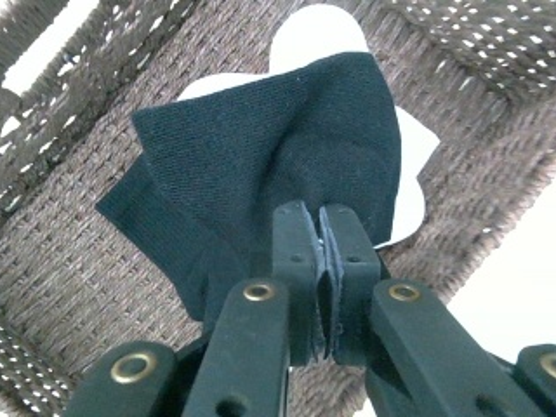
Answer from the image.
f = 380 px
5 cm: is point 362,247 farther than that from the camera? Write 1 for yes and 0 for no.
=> 1
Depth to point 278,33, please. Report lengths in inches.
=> 11.3 in
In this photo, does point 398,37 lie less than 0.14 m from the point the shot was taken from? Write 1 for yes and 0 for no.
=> 0
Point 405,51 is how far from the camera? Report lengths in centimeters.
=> 29.2 cm
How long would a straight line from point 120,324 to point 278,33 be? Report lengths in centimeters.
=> 25.3 cm
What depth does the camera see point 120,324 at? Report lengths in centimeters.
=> 28.8 cm
